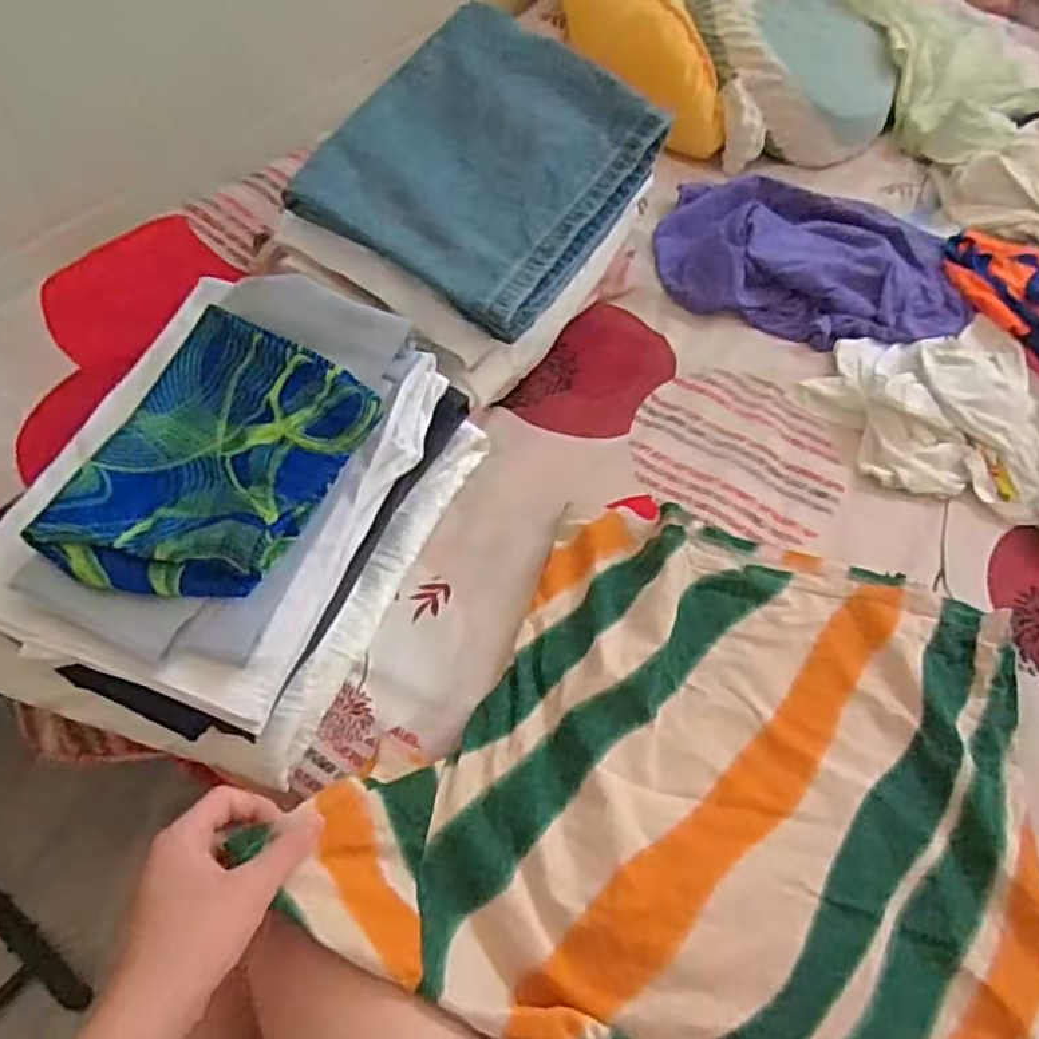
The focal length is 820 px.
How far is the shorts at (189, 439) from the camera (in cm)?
59.6
